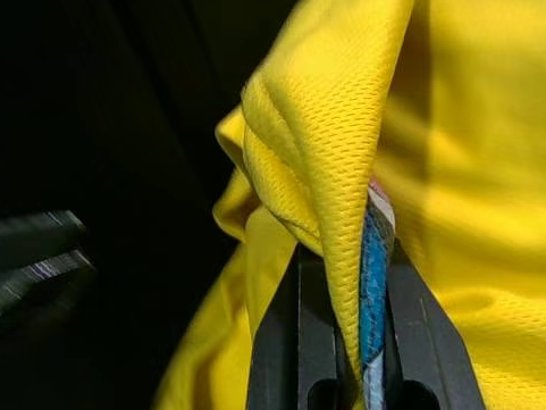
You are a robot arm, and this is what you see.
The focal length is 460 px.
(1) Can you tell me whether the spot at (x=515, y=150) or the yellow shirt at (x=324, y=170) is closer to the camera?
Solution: yellow shirt at (x=324, y=170)
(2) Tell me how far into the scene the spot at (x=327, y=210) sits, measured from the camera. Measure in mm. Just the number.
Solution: 74
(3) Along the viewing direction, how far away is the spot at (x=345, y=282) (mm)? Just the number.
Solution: 74
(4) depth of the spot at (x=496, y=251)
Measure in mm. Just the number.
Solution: 98
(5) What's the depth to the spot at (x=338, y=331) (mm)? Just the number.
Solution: 74
